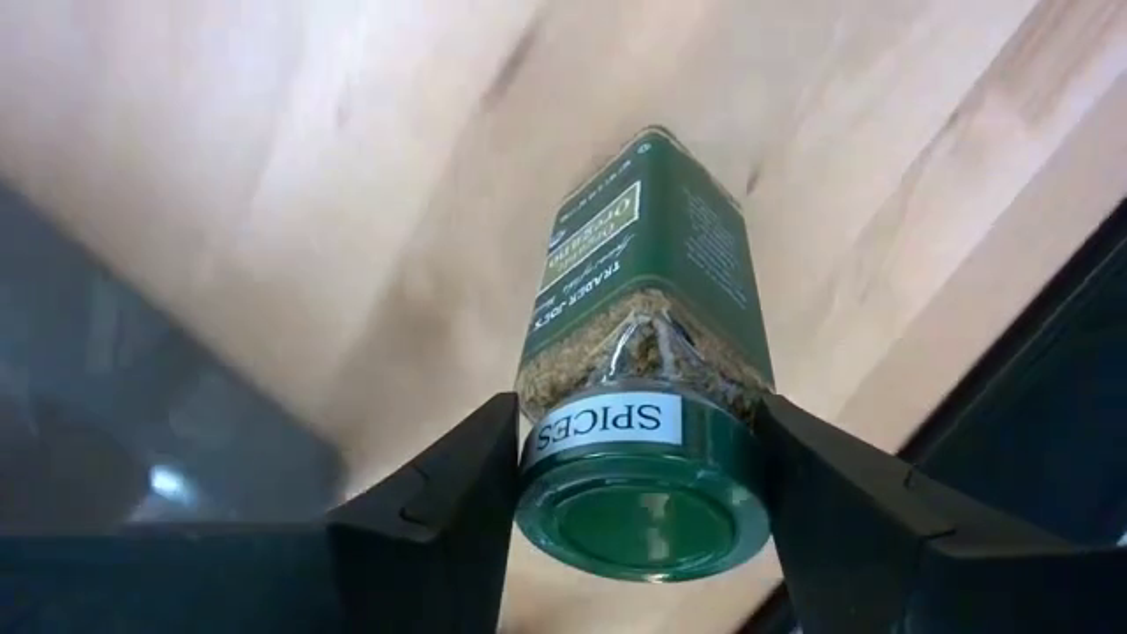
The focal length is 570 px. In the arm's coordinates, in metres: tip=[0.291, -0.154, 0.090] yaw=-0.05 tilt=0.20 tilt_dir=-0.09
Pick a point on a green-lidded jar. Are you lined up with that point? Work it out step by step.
Green-lidded jar: at (638, 335)
Where the gripper would land: (621, 422)
Error right in the picture ≈ 0.002 m
Error up in the picture ≈ 0.018 m
Picture right, in the arm's axes = (cos(yaw), sin(yaw)) = (cos(-0.05), sin(-0.05)) = (0.999, -0.050)
Picture up, in the arm's axes = (-sin(yaw), cos(yaw)) = (0.050, 0.999)
Move = error right × picture right + error up × picture up = 0.002 × (0.999, -0.050) + 0.018 × (0.050, 0.999) = (0.003, 0.018) m
Goal = tip + move = (0.291, -0.154) + (0.003, 0.018) = (0.294, -0.136) m
Length of the move = √(0.003² + 0.018²) = 0.018 m
Lined up (within 0.02 m)? 0.018 < 0.02, so yes
